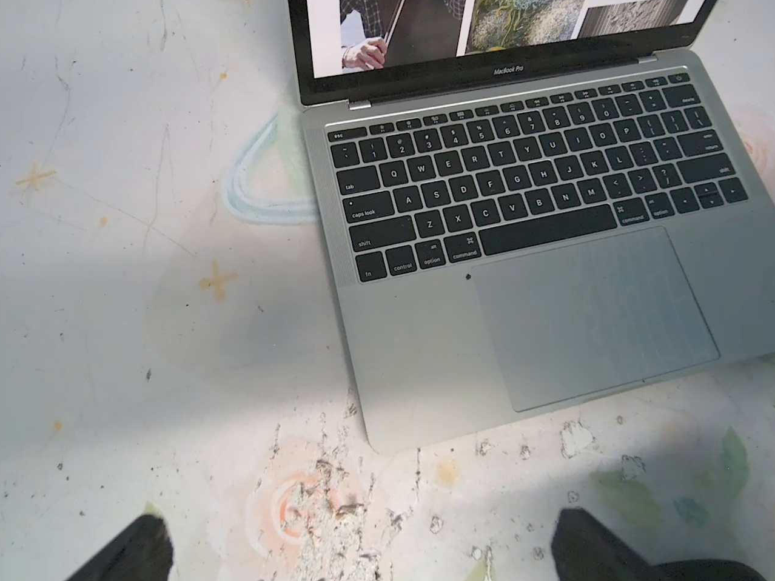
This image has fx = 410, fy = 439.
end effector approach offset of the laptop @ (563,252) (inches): 7
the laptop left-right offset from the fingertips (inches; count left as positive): -5
